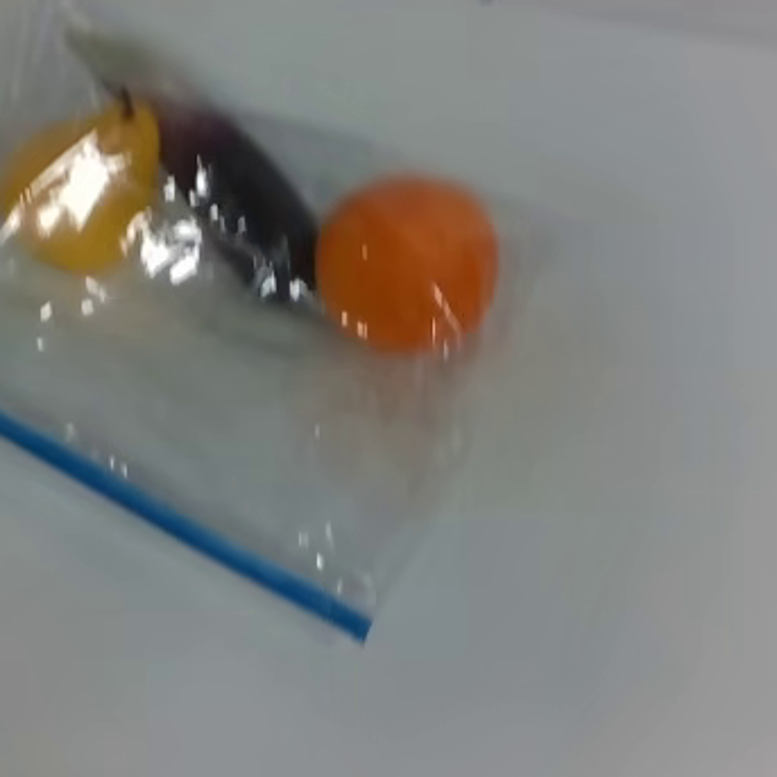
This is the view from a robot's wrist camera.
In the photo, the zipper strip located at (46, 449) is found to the left of the gripper.
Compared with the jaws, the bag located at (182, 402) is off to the left.
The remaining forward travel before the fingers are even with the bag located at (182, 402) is 40.7 centimeters.
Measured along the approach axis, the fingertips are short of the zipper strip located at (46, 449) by 37.9 centimeters.
